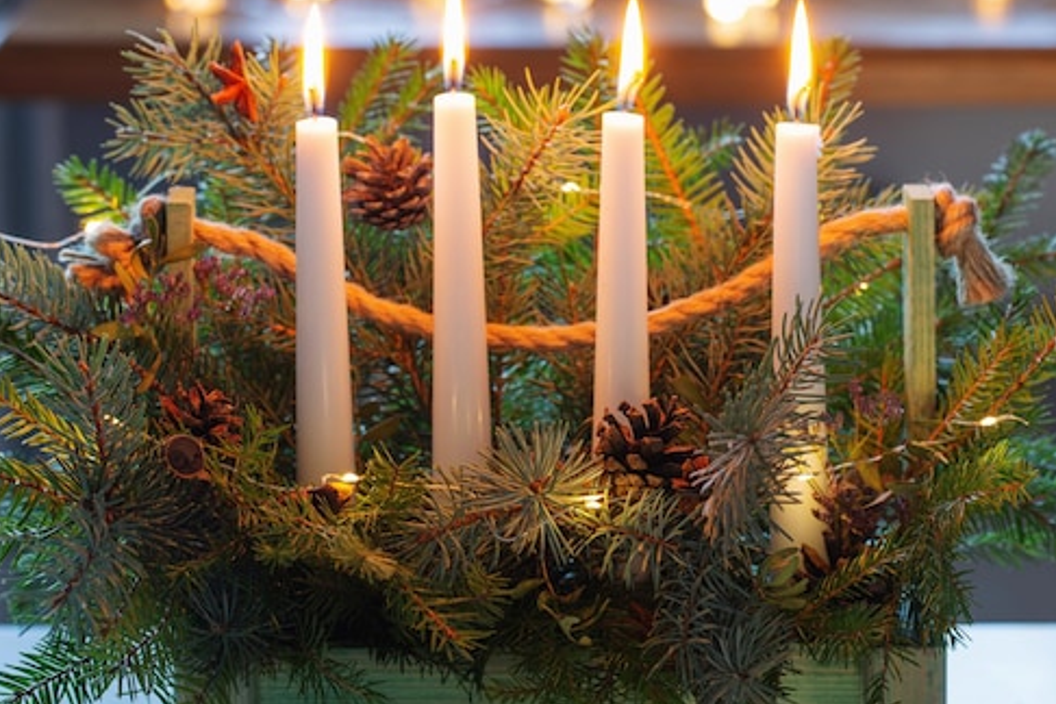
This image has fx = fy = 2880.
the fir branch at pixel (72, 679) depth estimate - 4 feet
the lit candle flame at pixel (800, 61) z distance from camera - 4 feet
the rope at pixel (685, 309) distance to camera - 5 feet
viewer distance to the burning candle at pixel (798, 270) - 4 feet
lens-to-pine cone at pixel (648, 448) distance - 4 feet
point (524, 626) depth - 4 feet
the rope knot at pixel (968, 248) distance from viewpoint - 5 feet
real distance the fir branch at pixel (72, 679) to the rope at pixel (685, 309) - 1 foot
